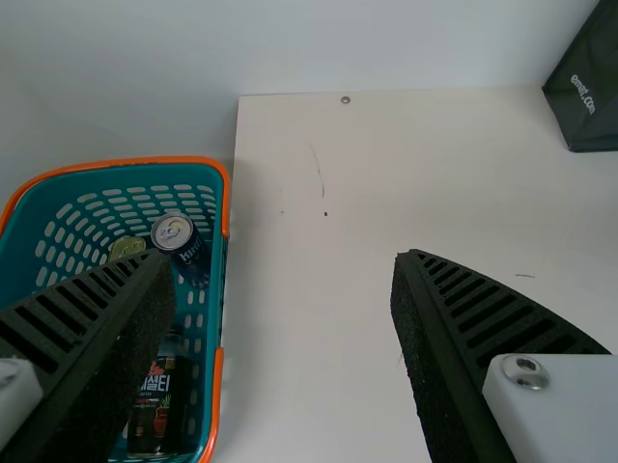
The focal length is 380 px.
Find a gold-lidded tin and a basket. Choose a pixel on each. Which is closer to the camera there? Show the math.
Gold-lidded tin: at (126, 246), depth ≈ 59.8 cm
Basket: at (63, 219), depth ≈ 52.2 cm
Depths: 52.2 < 59.8
Closer: basket
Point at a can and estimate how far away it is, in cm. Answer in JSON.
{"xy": [175, 235], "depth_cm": 48.1}
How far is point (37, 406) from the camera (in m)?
0.064
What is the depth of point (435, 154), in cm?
54.3
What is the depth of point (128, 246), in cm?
59.7
